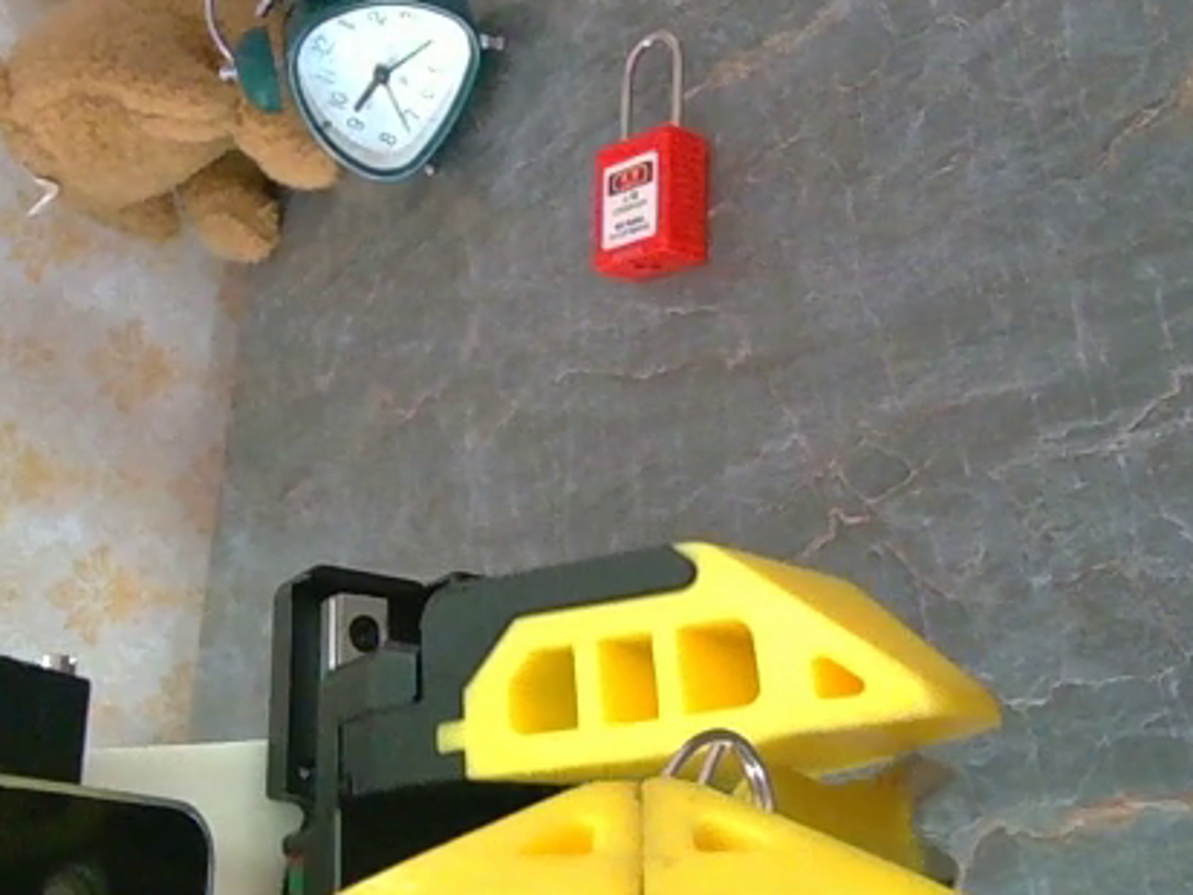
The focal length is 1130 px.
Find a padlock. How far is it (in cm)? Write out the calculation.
Position in the image: (651, 174)
Endpoints: (599, 155), (709, 155)
Apparent span = 709 - 599 = 110 px
True span ≈ 4.0 cm
Depth = focal length × true span / apparent span = 1130 × 4.0 / 110 = 41.1 cm
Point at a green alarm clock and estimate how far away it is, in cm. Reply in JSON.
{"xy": [382, 38], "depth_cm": 47.0}
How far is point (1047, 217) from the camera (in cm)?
29.9
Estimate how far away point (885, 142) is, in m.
0.340
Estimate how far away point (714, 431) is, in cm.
37.5
